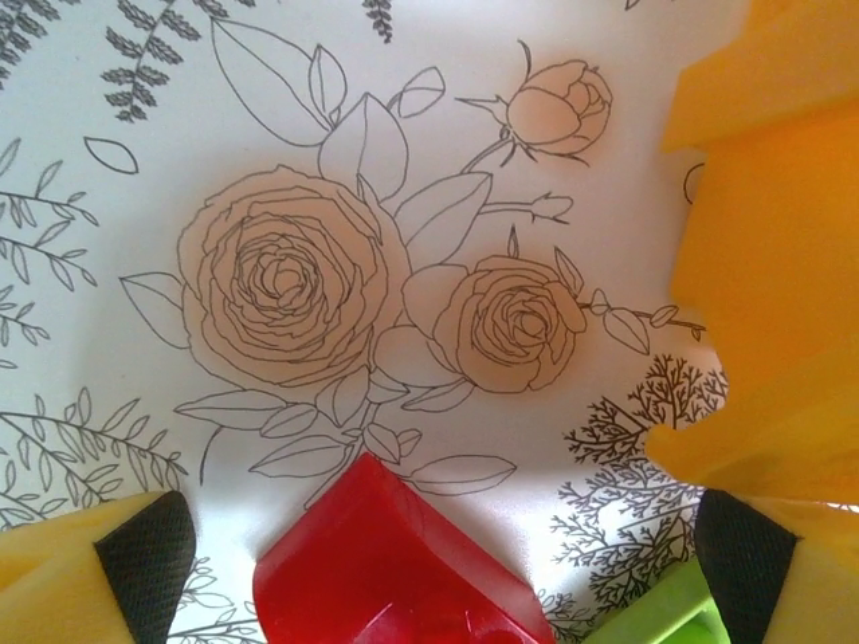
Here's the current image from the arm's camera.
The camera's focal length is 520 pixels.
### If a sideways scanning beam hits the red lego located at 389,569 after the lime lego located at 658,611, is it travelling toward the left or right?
Left.

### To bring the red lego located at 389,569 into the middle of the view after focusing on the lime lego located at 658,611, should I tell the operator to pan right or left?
Left.

